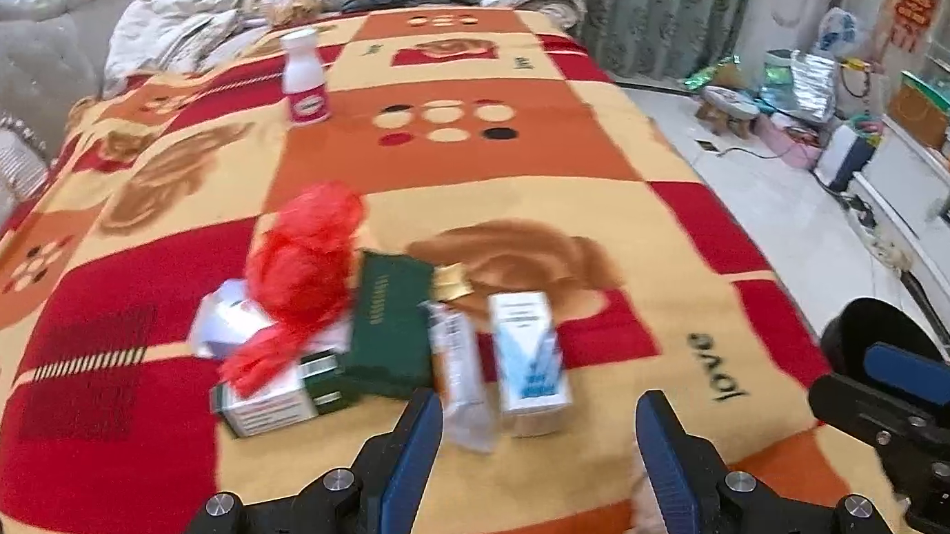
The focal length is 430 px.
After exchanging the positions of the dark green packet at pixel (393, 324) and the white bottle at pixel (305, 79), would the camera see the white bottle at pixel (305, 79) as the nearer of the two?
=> yes
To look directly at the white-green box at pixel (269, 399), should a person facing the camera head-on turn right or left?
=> right
